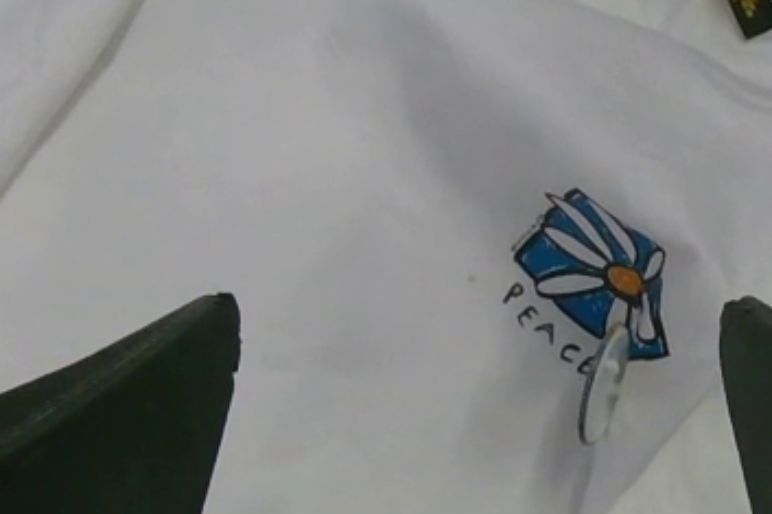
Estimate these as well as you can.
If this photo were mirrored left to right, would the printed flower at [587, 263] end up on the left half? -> yes
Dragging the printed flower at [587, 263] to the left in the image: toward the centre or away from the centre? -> toward the centre
